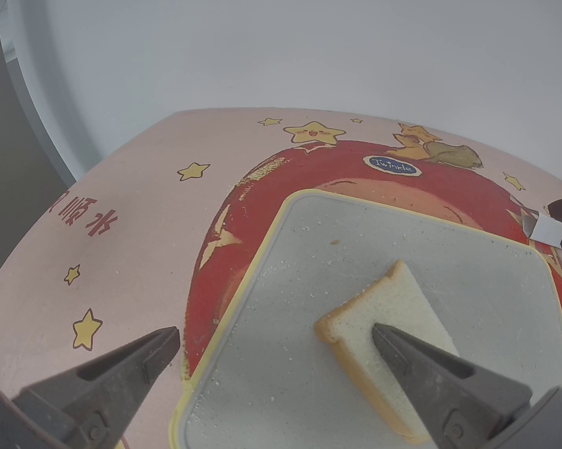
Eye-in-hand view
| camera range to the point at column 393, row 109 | 30.3 centimeters |
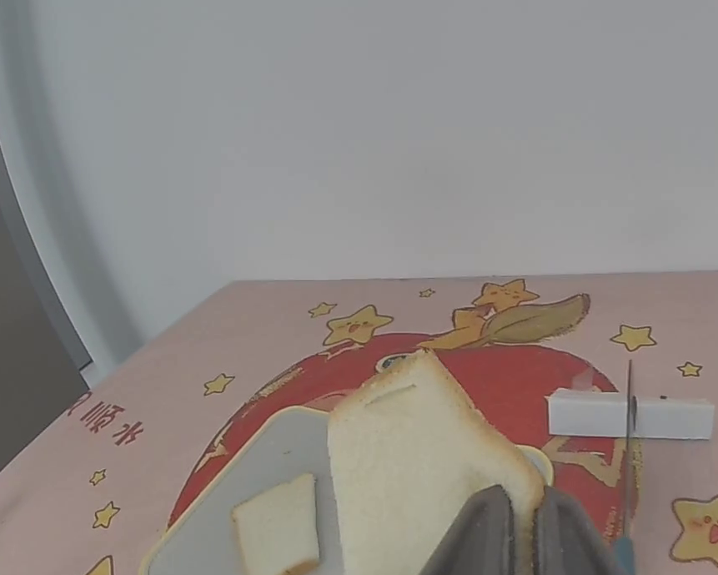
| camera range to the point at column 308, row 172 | 59.8 centimeters |
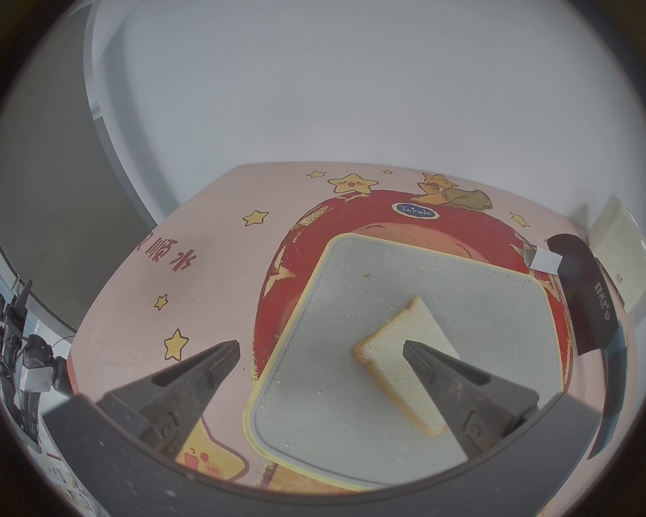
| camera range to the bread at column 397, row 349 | 9.7 centimeters |
